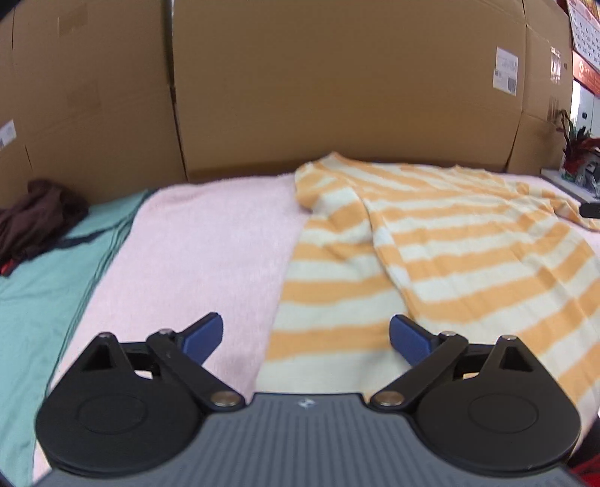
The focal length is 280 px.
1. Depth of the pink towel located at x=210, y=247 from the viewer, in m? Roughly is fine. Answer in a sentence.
The depth of the pink towel located at x=210, y=247 is 0.26 metres.
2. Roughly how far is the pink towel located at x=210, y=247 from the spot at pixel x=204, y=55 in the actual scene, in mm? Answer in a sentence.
Going straight from the pink towel located at x=210, y=247 to the spot at pixel x=204, y=55 covers 284 millimetres.
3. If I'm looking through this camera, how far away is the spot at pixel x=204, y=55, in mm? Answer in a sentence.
The spot at pixel x=204, y=55 has a depth from the camera of 310 millimetres.
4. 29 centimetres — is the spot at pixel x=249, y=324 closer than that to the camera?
yes
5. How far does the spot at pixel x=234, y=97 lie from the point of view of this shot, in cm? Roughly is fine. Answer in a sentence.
The spot at pixel x=234, y=97 sits 36 centimetres from the camera.
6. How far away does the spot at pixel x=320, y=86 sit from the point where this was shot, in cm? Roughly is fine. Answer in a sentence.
Seen from the camera, the spot at pixel x=320, y=86 lies at a depth of 37 centimetres.
